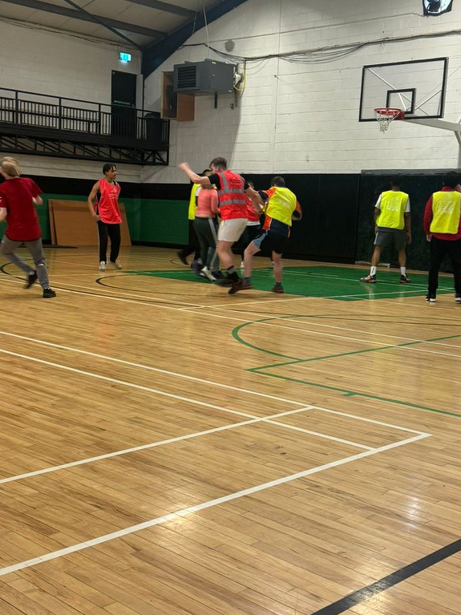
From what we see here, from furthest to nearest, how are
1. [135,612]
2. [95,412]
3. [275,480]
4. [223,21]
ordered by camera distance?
[223,21]
[95,412]
[275,480]
[135,612]

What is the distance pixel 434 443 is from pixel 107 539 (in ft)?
6.43

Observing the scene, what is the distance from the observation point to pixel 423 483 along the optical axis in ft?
11.3

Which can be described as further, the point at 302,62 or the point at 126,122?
the point at 126,122

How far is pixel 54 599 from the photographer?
233 cm

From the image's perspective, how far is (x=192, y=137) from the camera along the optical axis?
23.0m

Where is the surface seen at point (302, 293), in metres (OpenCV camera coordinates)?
(1.03, -0.20, 11.20)

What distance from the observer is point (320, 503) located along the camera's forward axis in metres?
3.17

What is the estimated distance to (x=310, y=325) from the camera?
8129 mm

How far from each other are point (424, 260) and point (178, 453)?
14.6m

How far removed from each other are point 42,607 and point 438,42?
16921 millimetres

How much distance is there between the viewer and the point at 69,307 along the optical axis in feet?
28.9

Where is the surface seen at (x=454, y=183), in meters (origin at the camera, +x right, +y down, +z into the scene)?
(2.83, -1.57, 9.92)

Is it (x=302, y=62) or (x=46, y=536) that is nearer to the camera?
(x=46, y=536)

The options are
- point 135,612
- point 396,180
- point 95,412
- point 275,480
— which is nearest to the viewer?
point 135,612

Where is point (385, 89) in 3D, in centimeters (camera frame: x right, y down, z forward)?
(357, -503, 1804)

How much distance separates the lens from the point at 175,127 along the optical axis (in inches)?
924

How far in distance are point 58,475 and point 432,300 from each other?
8.01 meters

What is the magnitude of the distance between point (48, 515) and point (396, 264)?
1546 centimetres

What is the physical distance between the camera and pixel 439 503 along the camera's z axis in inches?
126

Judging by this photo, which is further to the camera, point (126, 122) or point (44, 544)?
point (126, 122)

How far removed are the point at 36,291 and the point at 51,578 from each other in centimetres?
819

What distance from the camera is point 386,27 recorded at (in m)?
17.9
